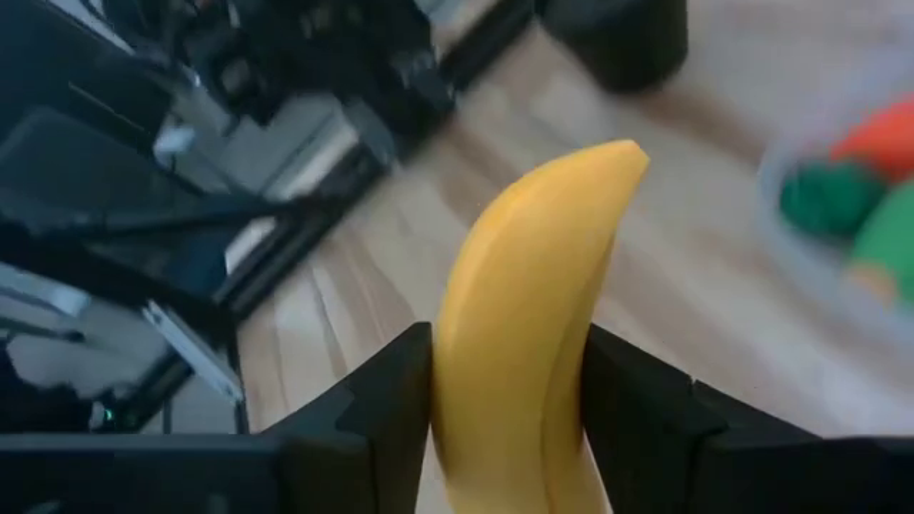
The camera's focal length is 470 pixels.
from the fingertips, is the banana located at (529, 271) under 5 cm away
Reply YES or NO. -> YES.
